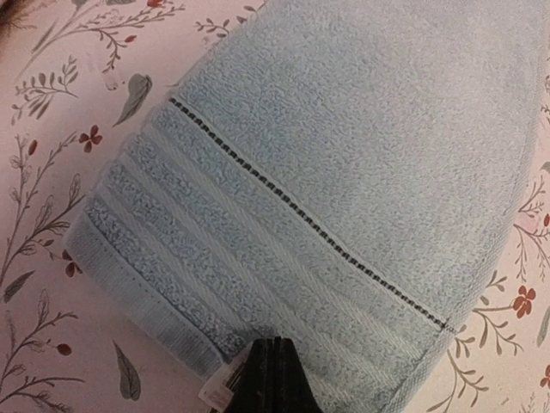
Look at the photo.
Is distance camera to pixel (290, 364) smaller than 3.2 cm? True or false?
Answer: false
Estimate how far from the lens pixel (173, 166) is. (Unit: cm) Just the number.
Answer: 10.9
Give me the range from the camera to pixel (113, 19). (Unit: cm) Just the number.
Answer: 12.7
